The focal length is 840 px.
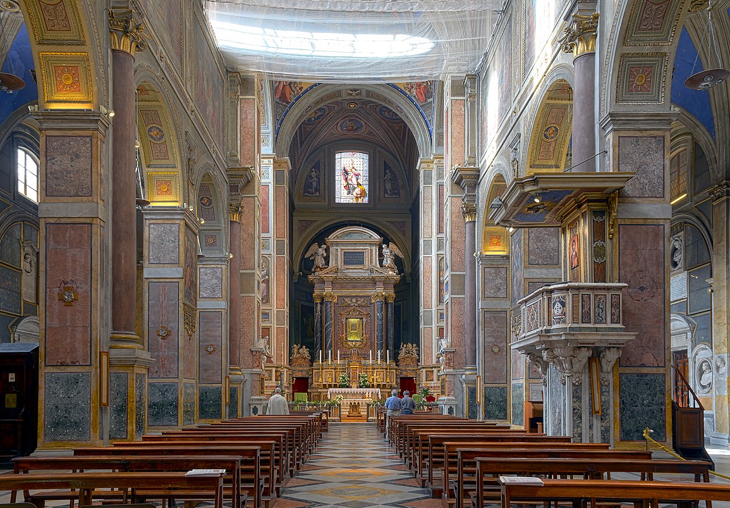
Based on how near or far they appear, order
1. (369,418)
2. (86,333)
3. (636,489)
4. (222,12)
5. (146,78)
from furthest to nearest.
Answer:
1. (369,418)
2. (222,12)
3. (146,78)
4. (86,333)
5. (636,489)

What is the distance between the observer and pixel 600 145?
12.8m

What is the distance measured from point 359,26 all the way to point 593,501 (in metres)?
17.2

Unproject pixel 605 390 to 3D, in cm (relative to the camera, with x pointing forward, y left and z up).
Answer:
(1182, -341, -193)

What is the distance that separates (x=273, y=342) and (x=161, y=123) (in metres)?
18.3

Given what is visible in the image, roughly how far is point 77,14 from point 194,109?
776cm

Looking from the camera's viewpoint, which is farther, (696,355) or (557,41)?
(696,355)

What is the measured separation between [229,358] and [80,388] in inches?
472

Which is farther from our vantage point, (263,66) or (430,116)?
(430,116)

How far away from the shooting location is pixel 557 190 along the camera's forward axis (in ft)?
38.1

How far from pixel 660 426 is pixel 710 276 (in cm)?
990

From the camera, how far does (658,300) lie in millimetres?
12084

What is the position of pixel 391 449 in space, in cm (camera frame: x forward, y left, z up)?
(1663, -53, -389)

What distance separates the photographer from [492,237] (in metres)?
22.8

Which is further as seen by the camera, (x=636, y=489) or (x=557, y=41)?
(x=557, y=41)

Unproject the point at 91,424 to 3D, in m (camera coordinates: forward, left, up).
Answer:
(10.95, 3.60, -2.24)

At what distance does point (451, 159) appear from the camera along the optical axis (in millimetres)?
26075

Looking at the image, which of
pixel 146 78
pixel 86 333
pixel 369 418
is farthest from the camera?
pixel 369 418

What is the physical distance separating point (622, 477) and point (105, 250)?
24.7 feet

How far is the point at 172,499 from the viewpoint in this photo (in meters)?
7.97

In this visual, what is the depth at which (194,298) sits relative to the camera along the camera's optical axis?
18849 mm

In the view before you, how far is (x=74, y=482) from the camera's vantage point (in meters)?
5.23

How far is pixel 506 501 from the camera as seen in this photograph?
5.40 metres
